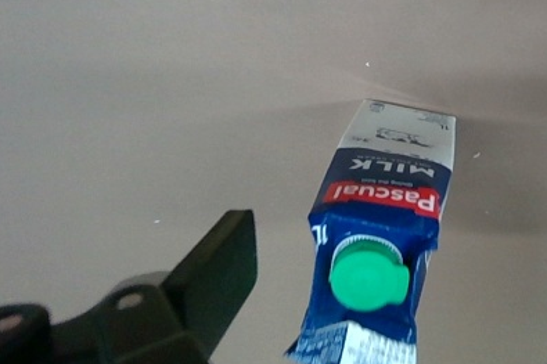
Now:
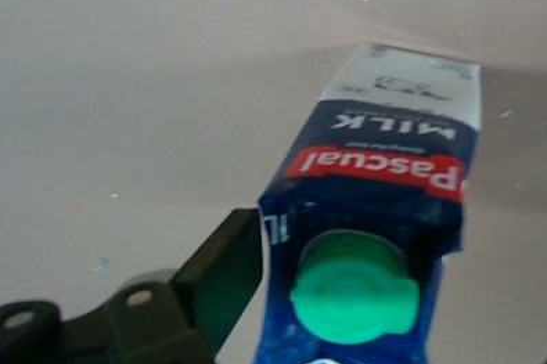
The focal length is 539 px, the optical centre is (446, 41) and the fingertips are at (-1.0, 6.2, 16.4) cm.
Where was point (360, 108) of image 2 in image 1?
[368, 154]
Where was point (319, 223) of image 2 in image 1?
[346, 232]
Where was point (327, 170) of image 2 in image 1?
[350, 198]
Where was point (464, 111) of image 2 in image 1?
[443, 155]
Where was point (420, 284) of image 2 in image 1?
[410, 270]
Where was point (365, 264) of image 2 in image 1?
[375, 257]
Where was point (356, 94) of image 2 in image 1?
[364, 143]
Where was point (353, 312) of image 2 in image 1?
[368, 288]
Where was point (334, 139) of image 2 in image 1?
[353, 176]
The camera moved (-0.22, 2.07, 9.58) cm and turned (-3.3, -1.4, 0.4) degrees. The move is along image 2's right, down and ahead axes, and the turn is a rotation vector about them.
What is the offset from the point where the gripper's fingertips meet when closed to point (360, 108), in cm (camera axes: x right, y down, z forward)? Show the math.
Match in image 1: (368, 154)
Lens distortion: small
With the camera's turn undone = (368, 154) rotated by (3.3, 1.4, -0.4) degrees = (383, 122)
Parallax in x = 383 - 360 = 23 px
Pixels from centre = 383 - 446 = -63 px
Depth = (focal length * move right - pixels from centre * move ahead) / parallax = (539 * (-0.22) - (-63) * 9.58) / 23 = (-118.58 - (-603.54)) / 23 = 484.96 / 23 = 21.1 cm
Right of the camera = (x - centre x) * depth / focal length = (360 - 446) * 21.1 / 539 = -3.4 cm
Down from the camera = (y - centre y) * depth / focal length = (108 - 41) * 21.1 / 539 = 2.6 cm
From the fingertips = (right, down, depth) - fingertips = (-3.4, 2.6, 21.1) - (-1.0, 6.2, 16.4) = (-2.4, -3.6, 4.7) cm
Between the fingers? no
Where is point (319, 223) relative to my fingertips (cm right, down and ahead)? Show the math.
Match in image 1: (346, 232)
Lens distortion: small
With the camera's turn undone = (346, 232) rotated by (3.3, 1.4, -0.4) degrees = (362, 198)
Parallax in x = 362 - 319 = 43 px
Pixels from centre = 362 - 446 = -84 px
Depth = (focal length * move right - pixels from centre * move ahead) / parallax = (539 * (-0.22) - (-84) * 9.58) / 43 = (-118.58 - (-804.72)) / 43 = 686.14 / 43 = 16.0 cm
Right of the camera = (x - centre x) * depth / focal length = (319 - 446) * 16.0 / 539 = -3.8 cm
Down from the camera = (y - centre y) * depth / focal length = (223 - 41) * 16.0 / 539 = 5.4 cm
From the fingertips = (right, down, depth) - fingertips = (-3.8, 5.4, 16.0) - (-1.0, 6.2, 16.4) = (-2.8, -0.8, -0.4) cm
Between the fingers? maybe
